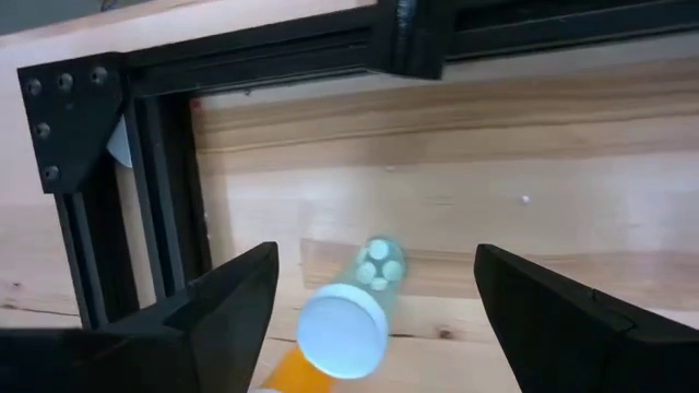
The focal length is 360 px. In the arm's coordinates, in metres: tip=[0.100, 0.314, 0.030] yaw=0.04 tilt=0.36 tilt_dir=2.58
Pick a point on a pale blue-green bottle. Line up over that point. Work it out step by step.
Pale blue-green bottle: at (360, 300)
Spot straight below the gripper: (403, 232)
Gap right in the image ~ -0.002 m
Gap up in the image ~ -0.005 m
Image right, in the arm's axes = (cos(yaw), sin(yaw)) = (cos(0.04), sin(0.04)) = (0.999, 0.040)
Image up, in the arm's axes = (-sin(yaw), cos(yaw)) = (-0.040, 0.999)
Move = gap right * image right + gap up * image up = -0.002 * (0.999, 0.040) + (-0.005) * (-0.040, 0.999) = (-0.002, -0.005) m
Target = tip + move = (0.100, 0.314) + (-0.002, -0.005) = (0.098, 0.309) m
Distance to move = sqrt((-0.002)**2 + (-0.005)**2) = 0.005 m
Lined up before the move (within 0.02 m)? 0.005 < 0.02, so yes
